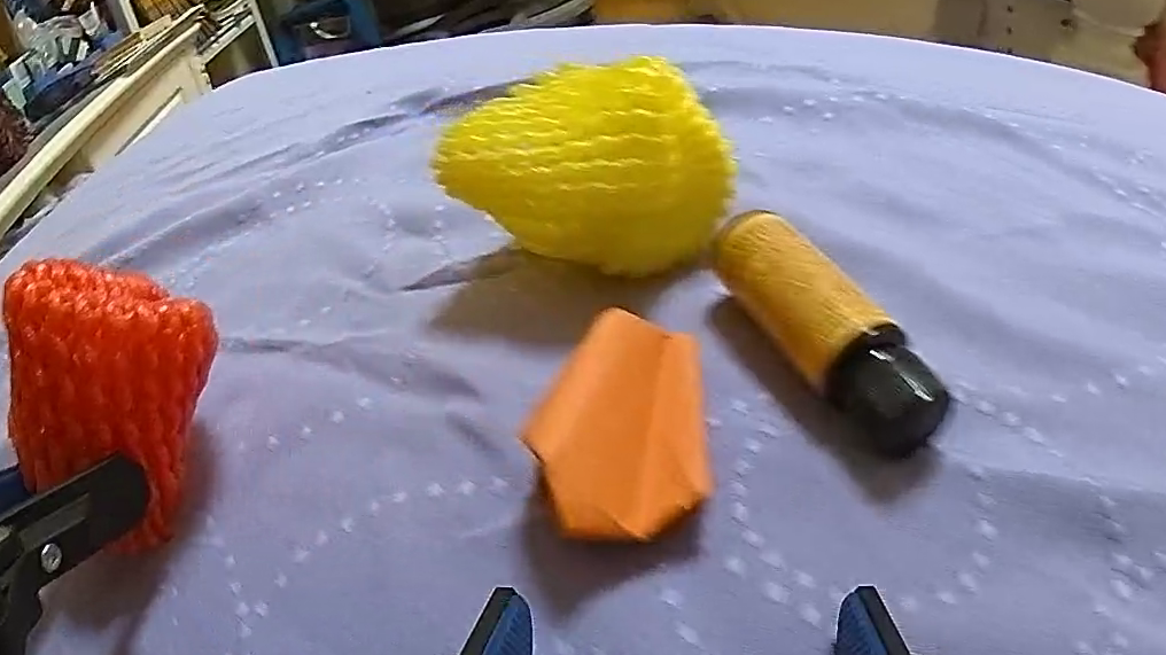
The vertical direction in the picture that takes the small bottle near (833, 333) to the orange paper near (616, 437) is down.
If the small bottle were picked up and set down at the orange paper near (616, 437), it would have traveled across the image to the left.
